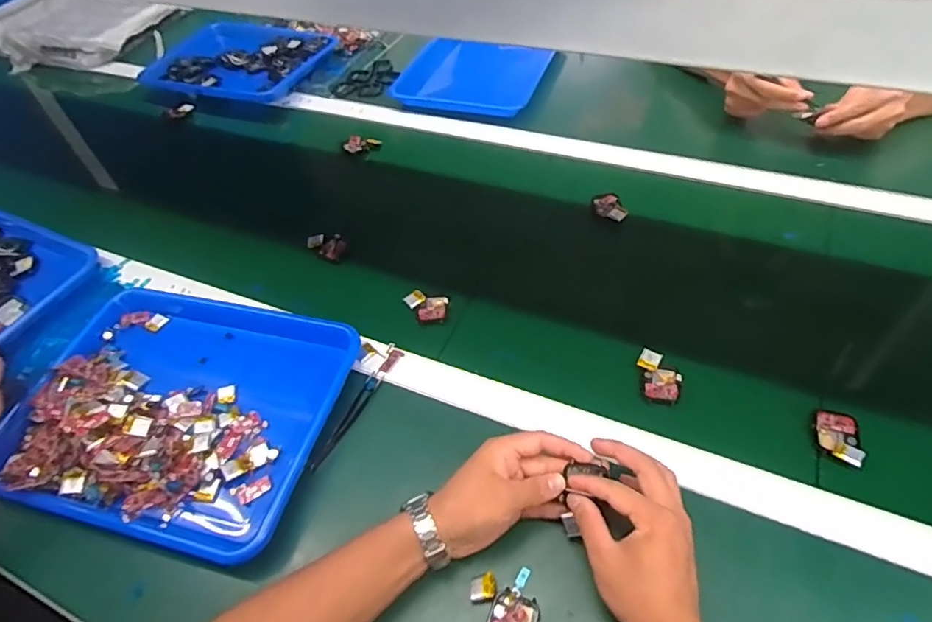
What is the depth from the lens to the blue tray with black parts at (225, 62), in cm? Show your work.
Opposite edges: (138, 79), (337, 41)
Real size parallel to the image plane ~ 40.9 cm
Apparent size = sqrt((337 - 138)**2 + (79 - 41)**2) = 203 px
Focal length ~ 540 px
Distance = focal length * real size / apparent size = 540 * 40.9 / 203 = 108.8 cm
